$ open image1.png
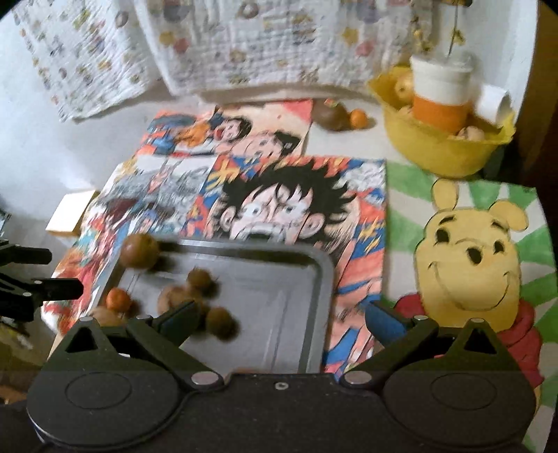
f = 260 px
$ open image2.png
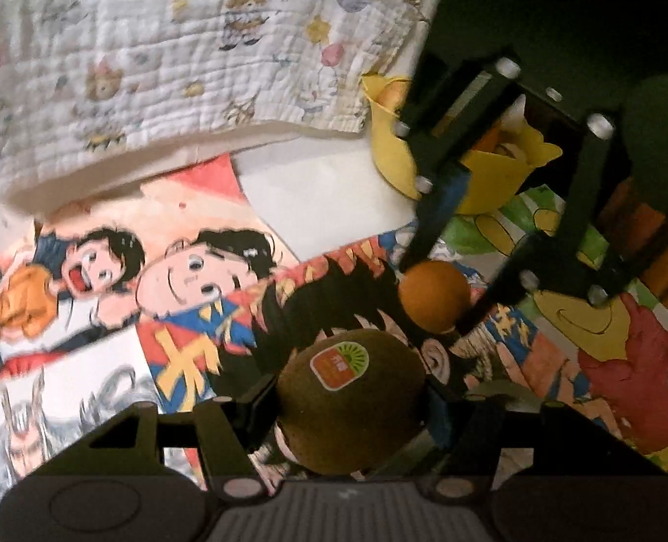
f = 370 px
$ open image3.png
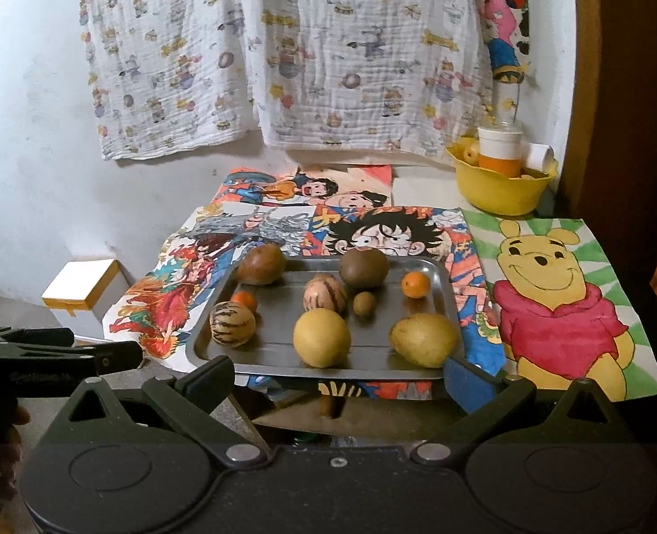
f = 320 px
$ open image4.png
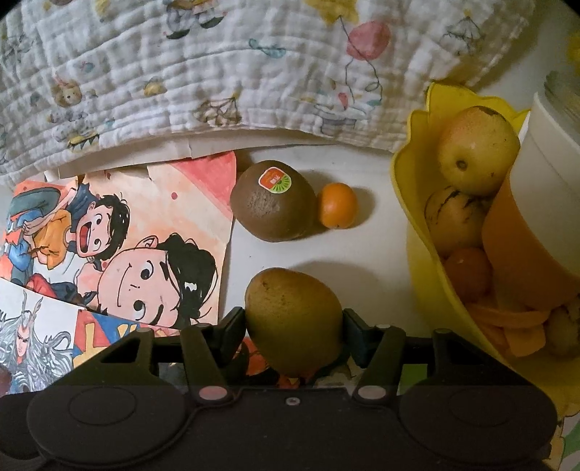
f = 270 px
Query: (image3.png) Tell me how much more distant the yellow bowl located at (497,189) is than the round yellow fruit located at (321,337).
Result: 177 millimetres
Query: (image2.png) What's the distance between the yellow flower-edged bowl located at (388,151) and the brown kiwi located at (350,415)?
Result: 279 millimetres
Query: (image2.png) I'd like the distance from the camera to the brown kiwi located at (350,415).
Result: 124 millimetres
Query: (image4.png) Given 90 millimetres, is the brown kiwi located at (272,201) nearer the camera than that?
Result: no
